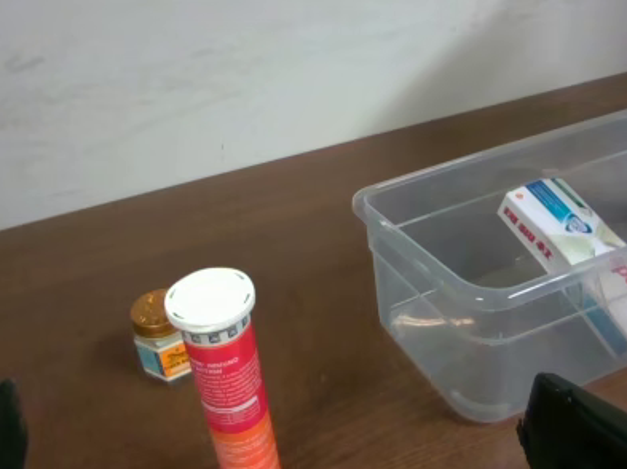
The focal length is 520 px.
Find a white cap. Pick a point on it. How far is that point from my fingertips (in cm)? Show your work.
Where the fingertips would meet: at (273, 404), depth ≈ 9.5 cm
White cap: at (208, 300), depth ≈ 18.3 cm
Ahead = object depth - fingertip depth = 18.3 - 9.5 = 8.8 cm
Right of the fingertips ≈ -2.4 cm
Down from the fingertips ≈ -0.6 cm
Straight-line distance = sqrt(ahead^2 + right^2 + down^2) = sqrt(8.8^2 + (-2.4)^2 + (-0.6)^2) = 9.1 cm
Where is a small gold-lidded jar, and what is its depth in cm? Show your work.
Pixel: (158, 338)
Edge pixels: (143, 296), (171, 381)
Span in pixels = sqrt((171 - 143)^2 + (381 - 296)^2) = 89 px
Actual span ≈ 5.9 cm
Depth = focal length * actual span / span in pixels = 520 * 5.9 / 89 = 34.5 cm
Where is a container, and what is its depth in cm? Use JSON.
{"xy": [485, 321], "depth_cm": 24.4}
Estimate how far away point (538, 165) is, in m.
0.365
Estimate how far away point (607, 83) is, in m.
0.737
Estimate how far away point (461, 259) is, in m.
0.376
